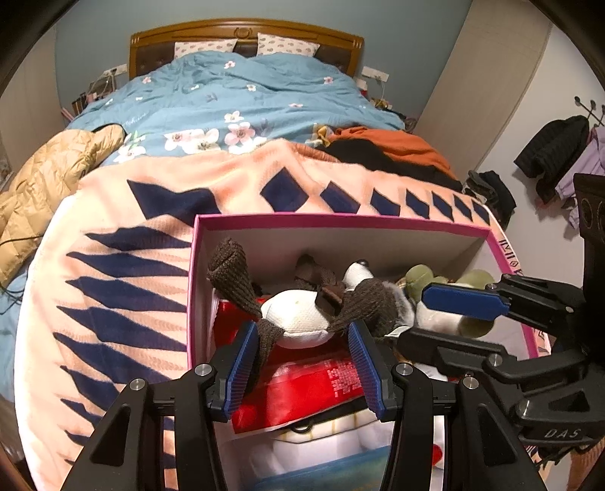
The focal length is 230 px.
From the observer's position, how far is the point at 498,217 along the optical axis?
1142 mm

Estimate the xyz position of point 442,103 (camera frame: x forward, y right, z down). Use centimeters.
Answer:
(148.0, 128.3, -151.4)

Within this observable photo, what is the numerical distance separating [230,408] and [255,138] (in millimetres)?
605

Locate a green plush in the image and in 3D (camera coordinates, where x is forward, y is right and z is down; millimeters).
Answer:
(420,280), at (188, 103, 12)

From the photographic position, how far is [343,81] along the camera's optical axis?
108.6cm

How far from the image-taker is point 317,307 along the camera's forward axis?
14.4 centimetres

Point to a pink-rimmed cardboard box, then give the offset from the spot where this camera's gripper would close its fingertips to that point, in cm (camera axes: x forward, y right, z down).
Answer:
(340, 221), offset (3.0, 2.6, -6.6)

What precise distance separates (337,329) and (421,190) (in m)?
0.391

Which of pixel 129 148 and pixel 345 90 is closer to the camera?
pixel 129 148

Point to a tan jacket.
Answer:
(45, 178)

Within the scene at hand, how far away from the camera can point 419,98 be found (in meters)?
1.607

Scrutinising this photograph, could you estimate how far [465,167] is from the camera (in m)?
1.454

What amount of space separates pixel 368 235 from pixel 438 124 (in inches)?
89.42

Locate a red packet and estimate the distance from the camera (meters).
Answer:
(314, 385), 0.156 meters

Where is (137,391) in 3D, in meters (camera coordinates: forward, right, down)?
(0.058, -0.059, 0.044)

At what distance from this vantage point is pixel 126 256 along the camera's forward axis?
0.212 metres

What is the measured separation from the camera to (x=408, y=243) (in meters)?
0.197

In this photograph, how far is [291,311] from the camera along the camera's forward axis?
0.138 meters

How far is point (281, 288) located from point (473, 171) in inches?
64.41

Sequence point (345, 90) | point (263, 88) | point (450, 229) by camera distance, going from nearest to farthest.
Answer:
point (450, 229)
point (263, 88)
point (345, 90)

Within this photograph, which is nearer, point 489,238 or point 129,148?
point 489,238
